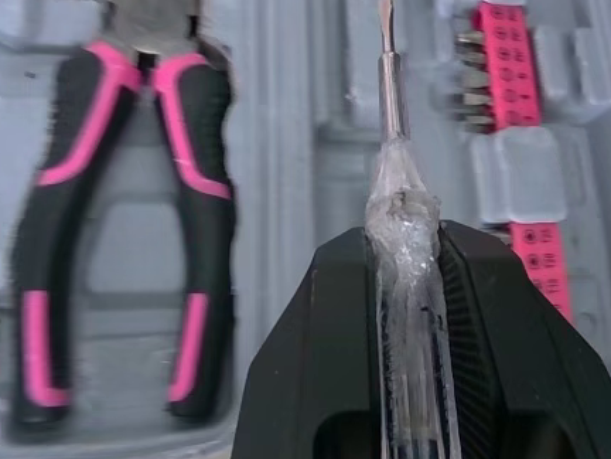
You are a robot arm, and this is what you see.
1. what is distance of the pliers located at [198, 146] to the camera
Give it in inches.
About 6.4in.
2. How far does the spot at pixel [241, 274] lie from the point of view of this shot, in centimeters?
About 16.0cm.
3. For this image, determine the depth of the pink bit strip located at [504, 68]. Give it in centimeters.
About 17.8cm.
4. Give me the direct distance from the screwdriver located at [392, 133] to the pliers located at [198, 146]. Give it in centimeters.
About 7.2cm.
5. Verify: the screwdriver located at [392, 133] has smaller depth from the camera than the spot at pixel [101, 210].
Yes.
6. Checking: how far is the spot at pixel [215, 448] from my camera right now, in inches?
About 5.9in.
